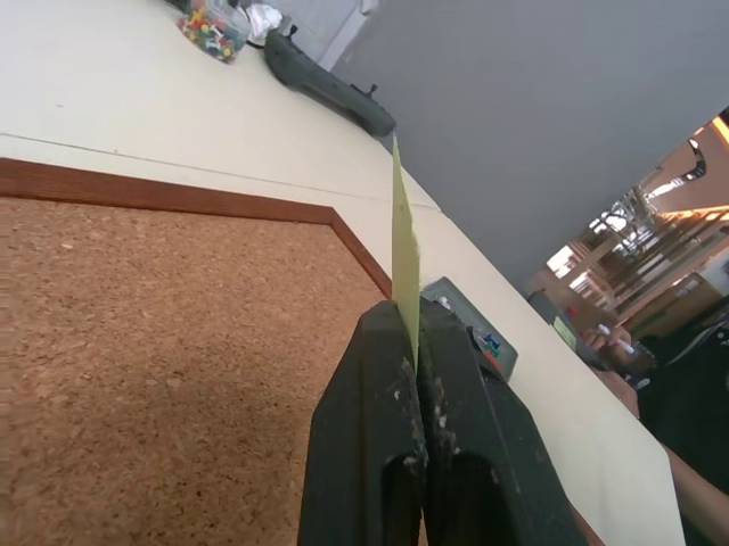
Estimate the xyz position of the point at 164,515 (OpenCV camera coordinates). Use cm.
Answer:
(-5.0, 6.0, 11.1)

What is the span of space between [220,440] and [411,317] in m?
0.090

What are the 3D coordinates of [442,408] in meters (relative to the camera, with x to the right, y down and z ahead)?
(0.010, 0.018, 0.060)

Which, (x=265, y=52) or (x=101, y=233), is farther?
(x=265, y=52)

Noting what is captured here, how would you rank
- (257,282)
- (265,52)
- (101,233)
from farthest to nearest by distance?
1. (265,52)
2. (257,282)
3. (101,233)

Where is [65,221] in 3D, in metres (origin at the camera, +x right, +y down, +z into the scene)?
(-0.105, -0.019, 0.156)

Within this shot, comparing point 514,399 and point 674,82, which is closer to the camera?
point 514,399

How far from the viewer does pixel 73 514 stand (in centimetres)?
9.9

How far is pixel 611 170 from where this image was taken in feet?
2.738

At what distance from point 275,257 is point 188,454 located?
0.400 ft

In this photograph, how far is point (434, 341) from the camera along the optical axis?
72mm

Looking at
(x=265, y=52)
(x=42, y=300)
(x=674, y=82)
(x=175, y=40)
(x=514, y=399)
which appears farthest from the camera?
(x=674, y=82)

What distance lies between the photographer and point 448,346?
0.232ft

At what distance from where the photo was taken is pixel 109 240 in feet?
0.536

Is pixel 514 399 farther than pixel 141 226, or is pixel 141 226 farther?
pixel 141 226

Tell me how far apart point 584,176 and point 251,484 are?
0.881 metres

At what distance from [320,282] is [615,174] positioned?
79.5 centimetres

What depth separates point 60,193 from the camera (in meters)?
0.162

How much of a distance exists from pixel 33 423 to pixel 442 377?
0.333 ft

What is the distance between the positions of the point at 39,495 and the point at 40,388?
0.089 feet

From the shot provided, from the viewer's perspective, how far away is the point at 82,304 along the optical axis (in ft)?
0.449

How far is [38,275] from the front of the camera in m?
0.134

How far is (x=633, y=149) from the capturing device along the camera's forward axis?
819mm
